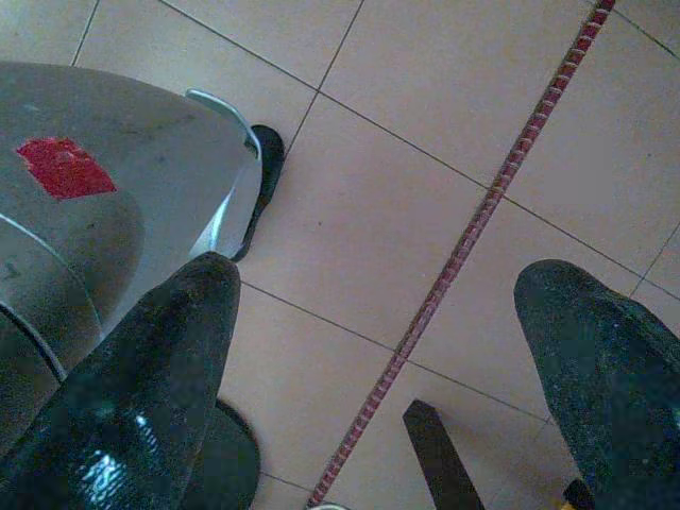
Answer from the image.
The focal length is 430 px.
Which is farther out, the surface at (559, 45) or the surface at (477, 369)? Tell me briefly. I'd go with the surface at (477, 369).
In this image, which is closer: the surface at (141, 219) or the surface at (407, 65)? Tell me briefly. That would be the surface at (141, 219).
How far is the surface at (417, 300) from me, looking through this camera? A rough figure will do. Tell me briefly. Depth: 70 cm.
